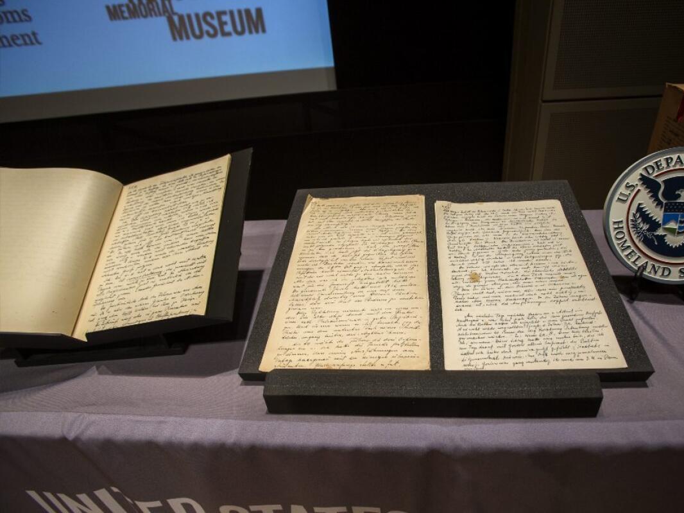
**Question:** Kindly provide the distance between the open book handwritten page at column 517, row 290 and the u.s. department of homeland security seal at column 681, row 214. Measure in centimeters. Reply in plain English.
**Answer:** From the open book handwritten page at column 517, row 290 to the u.s. department of homeland security seal at column 681, row 214 it is 26.3 centimeters.

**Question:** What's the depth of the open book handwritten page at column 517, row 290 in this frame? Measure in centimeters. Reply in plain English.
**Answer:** The depth of the open book handwritten page at column 517, row 290 is 80.9 centimeters.

